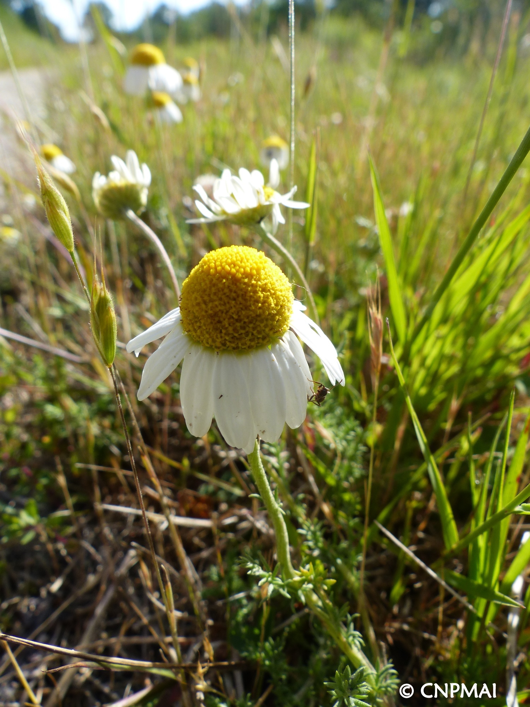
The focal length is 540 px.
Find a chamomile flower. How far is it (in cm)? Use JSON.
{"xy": [237, 349], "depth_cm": 7.1}
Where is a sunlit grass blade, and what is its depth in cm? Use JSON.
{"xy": [431, 463], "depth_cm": 9.0}
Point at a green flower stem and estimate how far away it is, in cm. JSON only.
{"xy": [290, 573], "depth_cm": 8.1}
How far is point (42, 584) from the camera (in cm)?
12.2
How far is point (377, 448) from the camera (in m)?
0.118
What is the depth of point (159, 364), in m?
0.072
